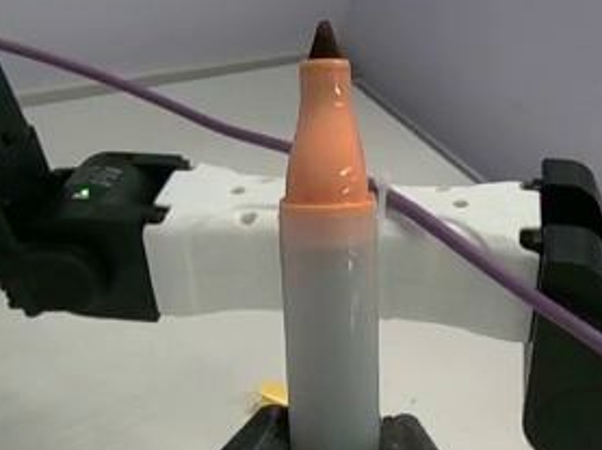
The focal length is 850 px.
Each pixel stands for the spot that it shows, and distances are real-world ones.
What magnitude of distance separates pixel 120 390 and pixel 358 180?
45.6 centimetres

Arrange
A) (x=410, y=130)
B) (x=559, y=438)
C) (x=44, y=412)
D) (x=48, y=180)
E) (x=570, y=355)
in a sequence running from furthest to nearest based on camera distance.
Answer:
(x=410, y=130), (x=44, y=412), (x=48, y=180), (x=559, y=438), (x=570, y=355)

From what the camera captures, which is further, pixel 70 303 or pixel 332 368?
pixel 70 303

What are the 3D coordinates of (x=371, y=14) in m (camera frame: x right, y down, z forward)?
(0.086, -0.249, 1.045)

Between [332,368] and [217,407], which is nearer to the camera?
[332,368]

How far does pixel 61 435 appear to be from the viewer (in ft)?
1.662

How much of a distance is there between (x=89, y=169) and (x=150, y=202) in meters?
0.043

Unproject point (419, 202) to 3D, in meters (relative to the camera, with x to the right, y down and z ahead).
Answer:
(0.054, -0.010, 0.389)

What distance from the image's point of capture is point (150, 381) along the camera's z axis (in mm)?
560

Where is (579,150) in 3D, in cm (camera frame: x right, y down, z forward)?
(29.2, -7.8, 88.3)

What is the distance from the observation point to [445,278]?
0.372m

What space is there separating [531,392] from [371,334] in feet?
0.884

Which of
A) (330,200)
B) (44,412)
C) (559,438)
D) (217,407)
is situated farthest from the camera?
(217,407)

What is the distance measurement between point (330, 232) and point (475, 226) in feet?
0.864

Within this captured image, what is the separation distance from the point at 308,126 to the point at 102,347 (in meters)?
0.477

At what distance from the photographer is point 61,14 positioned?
791mm

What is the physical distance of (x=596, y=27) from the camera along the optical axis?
2.765ft

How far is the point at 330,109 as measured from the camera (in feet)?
0.405

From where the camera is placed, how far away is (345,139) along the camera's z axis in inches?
4.84

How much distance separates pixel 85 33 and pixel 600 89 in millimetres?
499

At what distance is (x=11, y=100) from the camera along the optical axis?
41.2 cm

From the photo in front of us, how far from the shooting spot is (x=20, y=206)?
40.4cm

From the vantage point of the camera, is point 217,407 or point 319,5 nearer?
point 217,407
